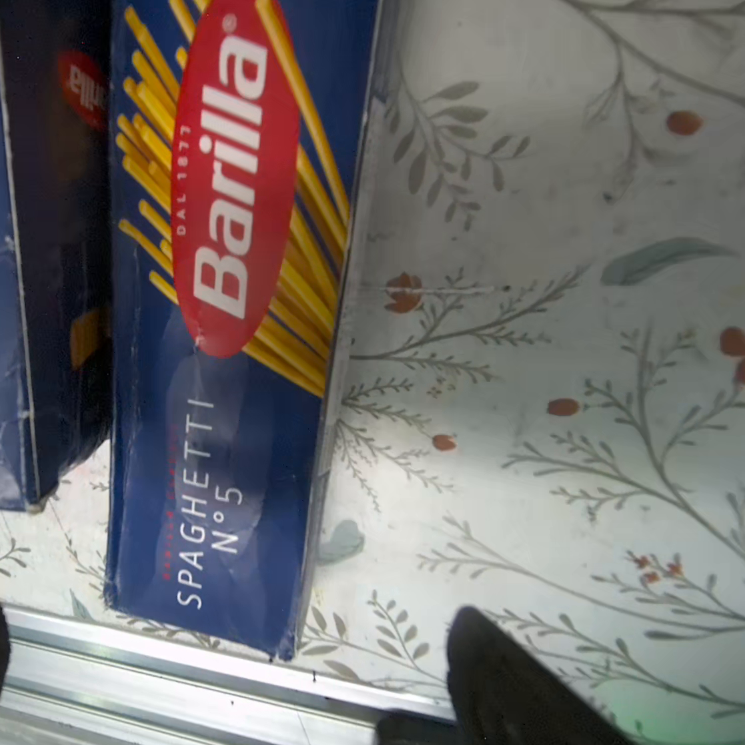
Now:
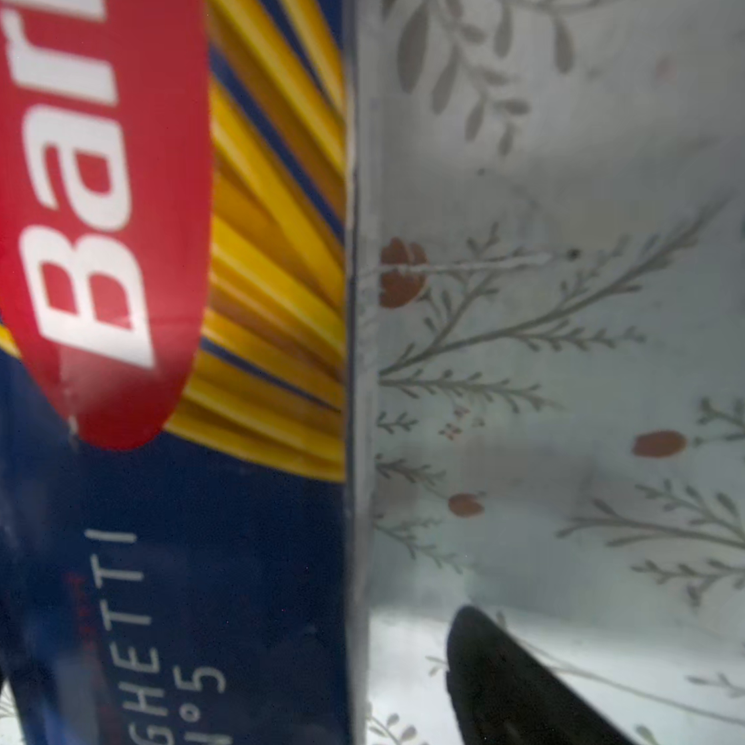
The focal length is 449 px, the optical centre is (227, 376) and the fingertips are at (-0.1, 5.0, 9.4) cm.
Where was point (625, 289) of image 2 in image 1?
[537, 310]
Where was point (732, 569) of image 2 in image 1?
[613, 495]
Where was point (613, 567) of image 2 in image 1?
[538, 491]
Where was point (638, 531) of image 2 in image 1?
[553, 465]
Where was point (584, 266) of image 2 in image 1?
[513, 295]
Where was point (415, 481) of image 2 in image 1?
[411, 424]
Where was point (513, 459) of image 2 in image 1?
[473, 413]
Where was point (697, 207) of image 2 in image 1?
[575, 266]
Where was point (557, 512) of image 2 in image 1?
[501, 450]
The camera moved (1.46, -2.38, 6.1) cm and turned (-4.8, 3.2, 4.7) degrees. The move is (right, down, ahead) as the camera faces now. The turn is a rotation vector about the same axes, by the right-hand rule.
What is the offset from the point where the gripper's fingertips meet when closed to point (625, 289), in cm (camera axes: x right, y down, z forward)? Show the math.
Same point in image 1: (537, 310)
Lens distortion: small
Corrected for the turn = (537, 310) rotated by (4.8, -3.2, -4.7) degrees = (499, 250)
Parallax in x = 499 - 625 = -126 px
Pixels from centre = 499 - 227 = 272 px
Depth = (focal length * move right - pixels from centre * move ahead) / parallax = (449 * 1.46 - 272 * 6.1) / (-126) = (655.54 - 1659.2) / (-126) = -1003.66 / (-126) = 8.0 cm
Right of the camera: about 7.2 cm
Down from the camera: about -1.4 cm
Offset = (right, down, depth) - fingertips = (7.2, -1.4, 8.0) - (-0.1, 5.0, 9.4) = (7.3, -6.4, -1.4) cm
Between the fingers? no
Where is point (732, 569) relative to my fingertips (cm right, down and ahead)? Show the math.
Same point in image 1: (613, 495)
Lens distortion: small
Corrected for the turn = (613, 495) rotated by (4.8, -3.2, -4.7) degrees = (572, 422)
Parallax in x = 572 - 732 = -160 px
Pixels from centre = 572 - 227 = 345 px
Depth = (focal length * move right - pixels from centre * move ahead) / parallax = (449 * 1.46 - 345 * 6.1) / (-160) = (655.54 - 2104.5) / (-160) = -1448.96 / (-160) = 9.1 cm
Right of the camera: about 10.3 cm
Down from the camera: about 3.6 cm
Offset = (right, down, depth) - fingertips = (10.3, 3.6, 9.1) - (-0.1, 5.0, 9.4) = (10.4, -1.4, -0.3) cm
Between the fingers? no
